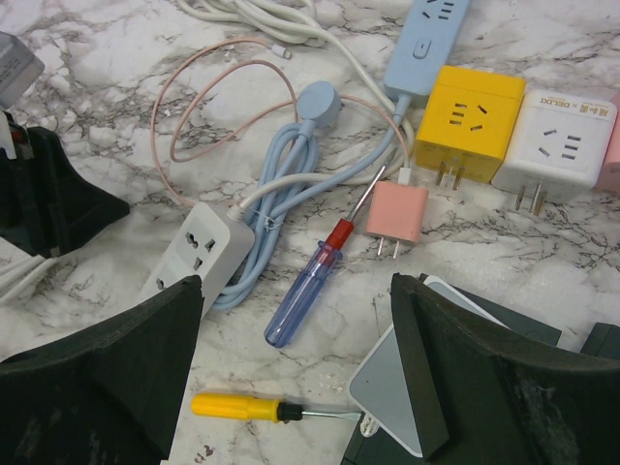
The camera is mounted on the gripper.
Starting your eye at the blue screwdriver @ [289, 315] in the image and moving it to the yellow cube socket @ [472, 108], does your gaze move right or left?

right

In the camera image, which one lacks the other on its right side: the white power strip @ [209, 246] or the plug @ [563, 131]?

the plug

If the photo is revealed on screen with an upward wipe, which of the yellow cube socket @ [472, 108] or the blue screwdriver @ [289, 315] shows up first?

the blue screwdriver

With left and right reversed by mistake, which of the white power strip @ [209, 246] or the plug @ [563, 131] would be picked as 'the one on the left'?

the plug

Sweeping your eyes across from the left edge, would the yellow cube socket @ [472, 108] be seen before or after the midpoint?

after

